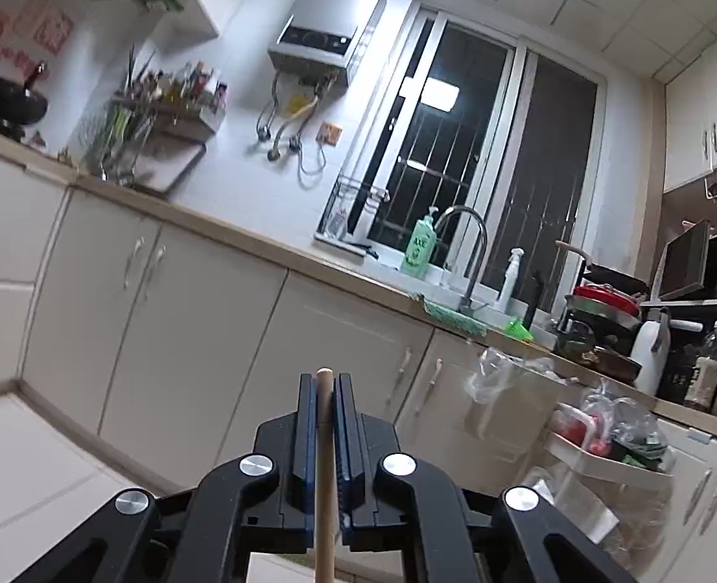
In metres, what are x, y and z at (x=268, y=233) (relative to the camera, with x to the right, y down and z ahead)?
(-0.346, -0.225, 1.500)

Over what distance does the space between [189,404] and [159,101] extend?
1.229 metres

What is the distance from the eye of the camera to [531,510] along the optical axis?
66 mm

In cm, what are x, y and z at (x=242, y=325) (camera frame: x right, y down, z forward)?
(-28.0, 8.4, 94.3)

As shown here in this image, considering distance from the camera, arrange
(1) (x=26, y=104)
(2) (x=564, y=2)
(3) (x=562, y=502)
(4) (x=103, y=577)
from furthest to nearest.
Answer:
1. (2) (x=564, y=2)
2. (1) (x=26, y=104)
3. (3) (x=562, y=502)
4. (4) (x=103, y=577)

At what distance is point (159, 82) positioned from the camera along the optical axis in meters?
1.410

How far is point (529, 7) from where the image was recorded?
1.447 meters

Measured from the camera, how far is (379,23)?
1.532 meters

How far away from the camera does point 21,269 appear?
86.2 centimetres

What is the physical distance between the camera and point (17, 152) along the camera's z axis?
69.6 cm

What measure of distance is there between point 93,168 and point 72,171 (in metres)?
0.497

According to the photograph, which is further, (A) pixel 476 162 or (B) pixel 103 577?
(A) pixel 476 162

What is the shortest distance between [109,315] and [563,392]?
3.834ft

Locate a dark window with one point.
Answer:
(456,147)

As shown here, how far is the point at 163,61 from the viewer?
1.514 metres

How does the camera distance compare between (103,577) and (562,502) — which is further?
(562,502)

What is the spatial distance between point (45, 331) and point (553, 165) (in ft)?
6.932

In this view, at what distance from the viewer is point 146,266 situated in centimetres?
95.3

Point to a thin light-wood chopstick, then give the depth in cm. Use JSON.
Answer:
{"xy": [325, 544], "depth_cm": 10.5}
